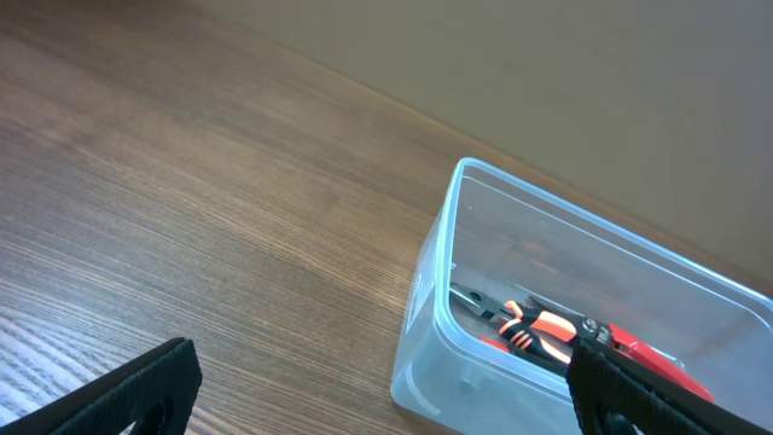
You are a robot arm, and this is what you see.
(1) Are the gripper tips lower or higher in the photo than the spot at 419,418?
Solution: The gripper tips are higher in the photo.
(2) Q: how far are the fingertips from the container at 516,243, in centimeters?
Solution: Roughly 29.3 cm.
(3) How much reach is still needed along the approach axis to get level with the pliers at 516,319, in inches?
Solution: 7.5 in ahead.
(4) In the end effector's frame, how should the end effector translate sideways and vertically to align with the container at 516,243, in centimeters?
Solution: Go 11.9 cm right and 10.8 cm down.
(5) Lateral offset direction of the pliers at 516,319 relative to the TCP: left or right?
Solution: Going by the photo, right.
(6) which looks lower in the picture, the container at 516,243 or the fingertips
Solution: The fingertips are lower in the picture.
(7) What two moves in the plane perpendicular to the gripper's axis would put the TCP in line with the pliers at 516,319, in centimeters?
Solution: It's 11.0 cm right and 15.1 cm down in the gripper's frame.
